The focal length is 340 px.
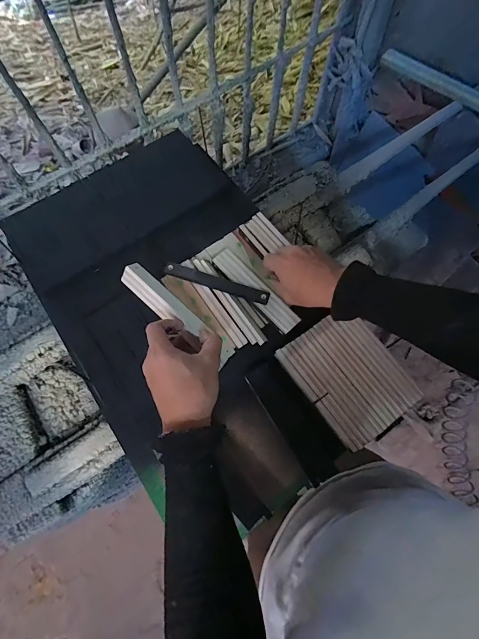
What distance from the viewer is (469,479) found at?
1.212 metres

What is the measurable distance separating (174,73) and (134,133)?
6.70 inches

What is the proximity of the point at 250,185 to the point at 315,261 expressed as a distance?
3.091 ft

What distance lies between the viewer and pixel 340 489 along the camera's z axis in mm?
507

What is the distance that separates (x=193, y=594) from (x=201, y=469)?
0.095 m

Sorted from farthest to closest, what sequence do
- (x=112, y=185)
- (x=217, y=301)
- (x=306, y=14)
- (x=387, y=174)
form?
(x=387, y=174)
(x=306, y=14)
(x=112, y=185)
(x=217, y=301)

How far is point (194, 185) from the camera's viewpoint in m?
0.622

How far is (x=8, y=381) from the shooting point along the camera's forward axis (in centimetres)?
63.8

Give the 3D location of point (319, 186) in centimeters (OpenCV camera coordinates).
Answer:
(18.0, -29.9, 77.3)

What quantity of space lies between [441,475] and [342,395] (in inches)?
41.64

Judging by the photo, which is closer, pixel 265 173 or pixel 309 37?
pixel 309 37

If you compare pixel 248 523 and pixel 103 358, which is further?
pixel 103 358

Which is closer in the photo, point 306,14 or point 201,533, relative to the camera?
point 201,533

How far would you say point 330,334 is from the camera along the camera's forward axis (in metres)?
0.524

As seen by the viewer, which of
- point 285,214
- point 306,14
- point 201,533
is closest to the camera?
point 201,533

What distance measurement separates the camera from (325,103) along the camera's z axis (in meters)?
1.270

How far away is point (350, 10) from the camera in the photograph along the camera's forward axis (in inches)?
36.92

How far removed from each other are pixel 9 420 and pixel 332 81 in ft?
4.281

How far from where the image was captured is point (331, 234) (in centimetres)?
75.2

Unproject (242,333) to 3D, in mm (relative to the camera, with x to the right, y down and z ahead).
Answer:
(5, 22, 522)

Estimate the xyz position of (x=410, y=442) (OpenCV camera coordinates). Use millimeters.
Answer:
(644, 462, 1289)

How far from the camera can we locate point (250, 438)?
0.485 metres

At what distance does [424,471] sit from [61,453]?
1.256 metres
